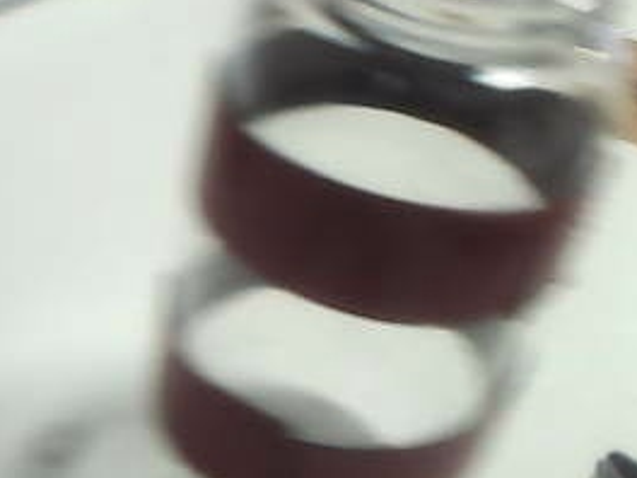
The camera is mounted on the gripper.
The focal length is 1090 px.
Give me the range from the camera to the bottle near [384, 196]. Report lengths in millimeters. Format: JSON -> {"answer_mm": 160}
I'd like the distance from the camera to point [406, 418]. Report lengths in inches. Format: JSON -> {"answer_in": 7.3}
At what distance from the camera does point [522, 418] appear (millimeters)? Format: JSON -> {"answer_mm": 270}
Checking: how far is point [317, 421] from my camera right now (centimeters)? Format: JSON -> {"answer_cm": 18.4}
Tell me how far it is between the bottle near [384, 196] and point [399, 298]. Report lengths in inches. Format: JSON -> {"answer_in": 0.7}
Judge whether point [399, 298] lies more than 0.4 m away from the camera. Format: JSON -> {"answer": false}
